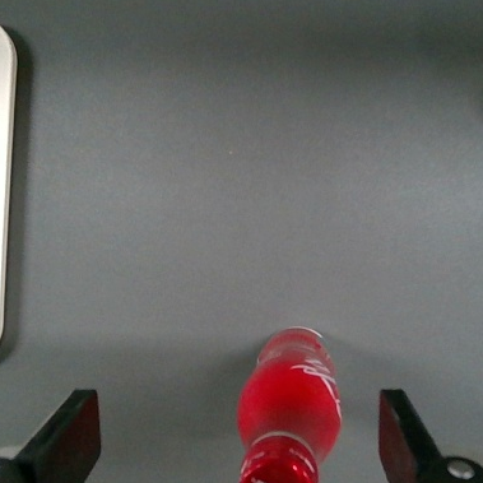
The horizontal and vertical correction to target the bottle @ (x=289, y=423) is 20 millimeters to the right and 31 millimeters down.
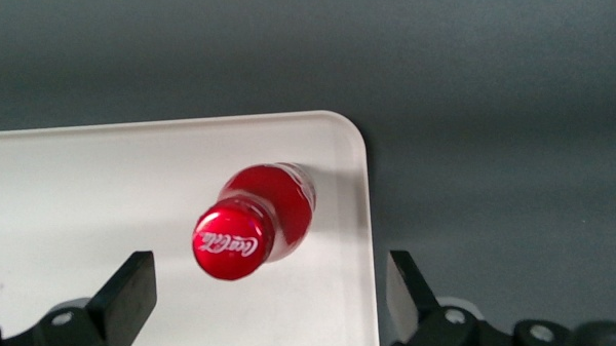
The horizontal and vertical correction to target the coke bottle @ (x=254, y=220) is 4 millimeters to the left and 19 millimeters up.
